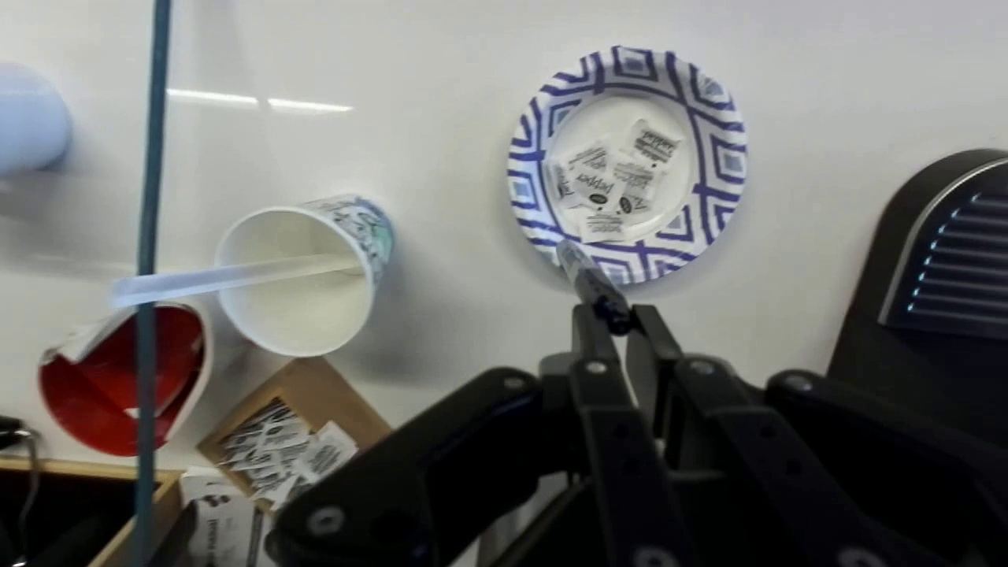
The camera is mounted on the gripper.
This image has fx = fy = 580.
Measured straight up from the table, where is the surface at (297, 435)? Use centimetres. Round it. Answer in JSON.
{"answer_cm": 7}
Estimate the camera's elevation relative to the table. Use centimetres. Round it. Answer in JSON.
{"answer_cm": 41}
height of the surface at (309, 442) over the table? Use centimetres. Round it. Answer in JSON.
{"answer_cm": 7}
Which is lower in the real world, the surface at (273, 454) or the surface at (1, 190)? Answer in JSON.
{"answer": "surface at (1, 190)"}
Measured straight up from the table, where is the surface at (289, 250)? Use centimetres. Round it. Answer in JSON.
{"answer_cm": 7}
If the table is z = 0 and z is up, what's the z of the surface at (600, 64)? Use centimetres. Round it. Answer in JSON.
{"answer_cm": 3}
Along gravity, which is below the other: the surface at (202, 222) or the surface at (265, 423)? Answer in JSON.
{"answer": "surface at (202, 222)"}
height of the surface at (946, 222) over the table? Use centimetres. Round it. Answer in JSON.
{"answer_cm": 5}
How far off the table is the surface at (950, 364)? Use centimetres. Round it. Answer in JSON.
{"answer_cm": 7}
